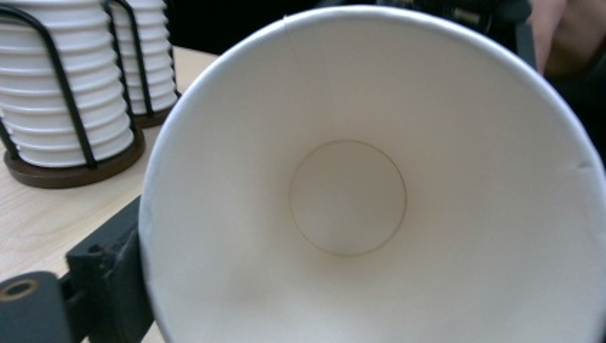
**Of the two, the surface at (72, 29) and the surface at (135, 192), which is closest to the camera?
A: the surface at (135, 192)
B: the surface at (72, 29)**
B: the surface at (72, 29)

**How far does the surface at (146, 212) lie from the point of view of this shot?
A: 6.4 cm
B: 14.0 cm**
A: 6.4 cm

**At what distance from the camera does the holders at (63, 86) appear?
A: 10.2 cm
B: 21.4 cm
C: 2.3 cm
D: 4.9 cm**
B: 21.4 cm

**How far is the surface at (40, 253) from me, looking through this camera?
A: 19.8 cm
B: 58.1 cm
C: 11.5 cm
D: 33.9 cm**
A: 19.8 cm

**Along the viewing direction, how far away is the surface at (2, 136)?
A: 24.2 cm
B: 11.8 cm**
A: 24.2 cm

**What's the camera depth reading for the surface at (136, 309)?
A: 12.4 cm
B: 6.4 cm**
B: 6.4 cm

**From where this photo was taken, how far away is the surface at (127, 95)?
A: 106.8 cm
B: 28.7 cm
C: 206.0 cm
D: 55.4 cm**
B: 28.7 cm

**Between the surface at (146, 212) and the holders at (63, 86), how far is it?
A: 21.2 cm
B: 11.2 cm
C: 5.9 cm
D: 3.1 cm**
A: 21.2 cm

